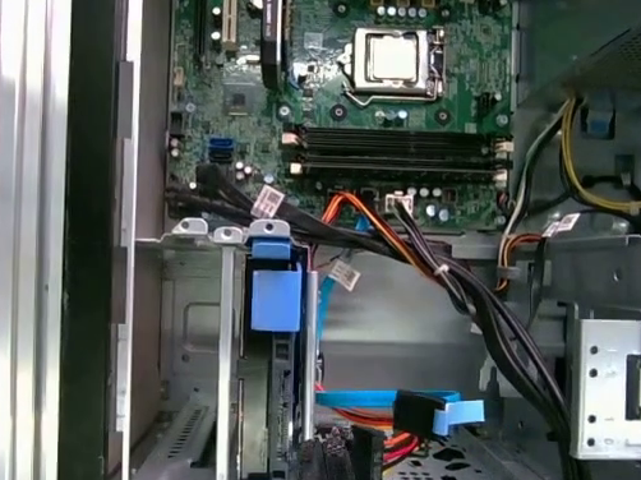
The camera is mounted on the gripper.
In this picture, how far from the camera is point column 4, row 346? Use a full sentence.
From the viewpoint of this photo, point column 4, row 346 is 14.1 inches away.

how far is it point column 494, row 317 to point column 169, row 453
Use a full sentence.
As the crow flies, point column 494, row 317 to point column 169, row 453 is 7.5 inches.

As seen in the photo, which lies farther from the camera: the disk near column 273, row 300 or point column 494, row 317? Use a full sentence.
Of the disk near column 273, row 300 and point column 494, row 317, the one with the larger depth is point column 494, row 317.

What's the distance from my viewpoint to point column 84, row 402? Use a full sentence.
The image puts point column 84, row 402 at a depth of 7.5 inches.

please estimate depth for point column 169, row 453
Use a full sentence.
Point column 169, row 453 lies at roughly 10.1 inches from the camera.

